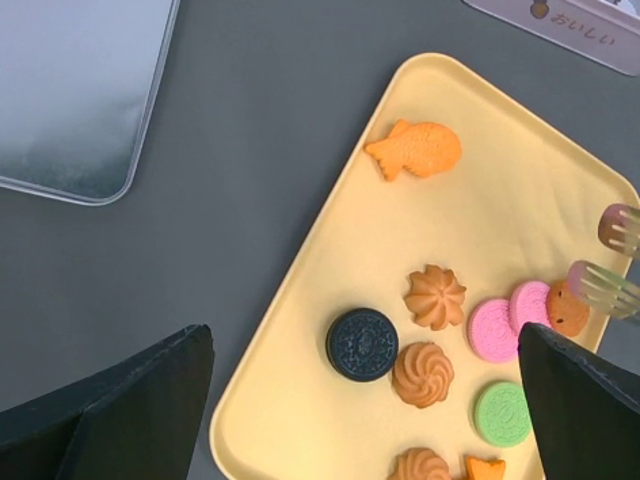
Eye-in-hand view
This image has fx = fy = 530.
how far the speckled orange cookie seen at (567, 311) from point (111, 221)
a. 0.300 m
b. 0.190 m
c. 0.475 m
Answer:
a. 0.300 m
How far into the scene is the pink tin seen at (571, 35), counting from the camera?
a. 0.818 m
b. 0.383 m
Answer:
b. 0.383 m
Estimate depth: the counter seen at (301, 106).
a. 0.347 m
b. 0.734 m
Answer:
a. 0.347 m
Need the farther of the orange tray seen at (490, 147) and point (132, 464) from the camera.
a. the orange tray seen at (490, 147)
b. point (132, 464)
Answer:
a. the orange tray seen at (490, 147)
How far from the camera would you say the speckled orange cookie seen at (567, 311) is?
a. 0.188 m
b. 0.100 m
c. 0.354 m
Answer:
c. 0.354 m
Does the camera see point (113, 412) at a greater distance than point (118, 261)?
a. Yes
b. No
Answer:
b. No
